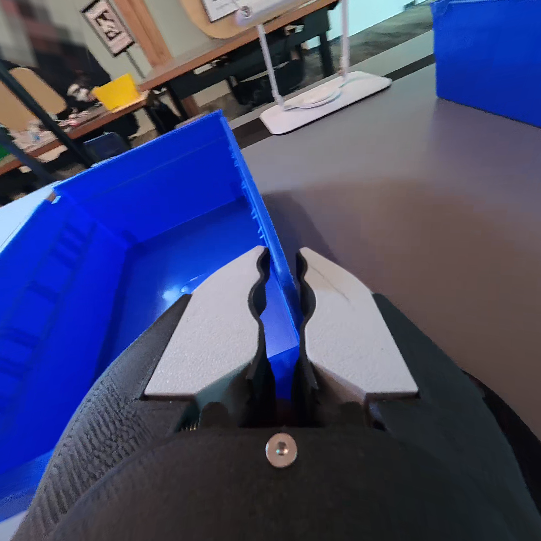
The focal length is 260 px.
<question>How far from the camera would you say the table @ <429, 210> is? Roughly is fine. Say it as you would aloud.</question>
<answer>twenty-three centimetres</answer>
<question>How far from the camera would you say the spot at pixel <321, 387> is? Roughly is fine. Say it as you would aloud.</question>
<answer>seven centimetres</answer>
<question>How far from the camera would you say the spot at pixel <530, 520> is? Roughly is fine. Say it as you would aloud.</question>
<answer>four centimetres</answer>
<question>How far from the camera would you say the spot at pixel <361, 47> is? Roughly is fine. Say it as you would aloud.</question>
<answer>three hundred twenty-three centimetres</answer>
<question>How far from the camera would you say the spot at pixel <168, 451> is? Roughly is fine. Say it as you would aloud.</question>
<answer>five centimetres</answer>
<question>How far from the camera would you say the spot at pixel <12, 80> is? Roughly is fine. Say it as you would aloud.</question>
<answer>one hundred ten centimetres</answer>
